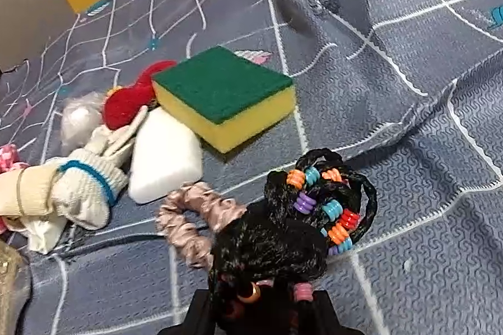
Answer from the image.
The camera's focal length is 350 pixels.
Which side should I shove the white sponge at (164,158) from, right or left, so it slides out of the frame across the closer side edge?
=> right
Were the photo printed and hung upside down on a wall, which of the white sponge at (164,158) or the pink scrunchie would be seen nearer the floor?
=> the white sponge
